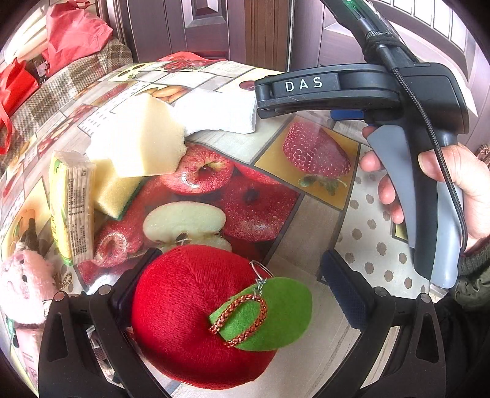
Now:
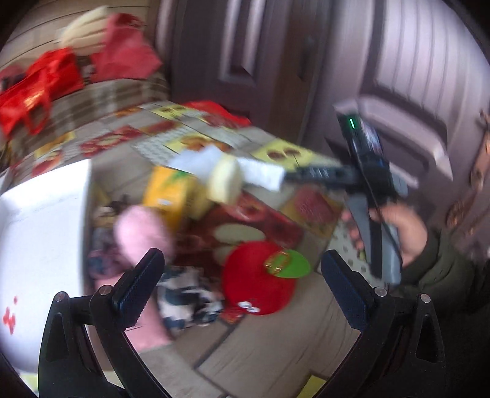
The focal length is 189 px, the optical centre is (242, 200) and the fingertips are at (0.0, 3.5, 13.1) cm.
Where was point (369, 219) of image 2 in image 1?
[413, 170]
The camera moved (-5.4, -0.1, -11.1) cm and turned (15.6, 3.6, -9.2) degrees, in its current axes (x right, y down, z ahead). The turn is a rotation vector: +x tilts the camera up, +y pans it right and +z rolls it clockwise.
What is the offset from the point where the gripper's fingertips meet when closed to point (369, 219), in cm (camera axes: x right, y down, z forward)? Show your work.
In image 1: (413, 170)
Lens distortion: too large to triangulate
Depth by eye ≈ 19.0 cm
Right of the camera ≈ 15.4 cm
Down from the camera ≈ 2.3 cm
From the fingertips = (right, down, depth) − fingertips = (15.4, 2.3, 19.0) − (0.0, 3.5, 13.1) = (15.4, -1.2, 5.9) cm
Would the fingertips close on that exact spot? no
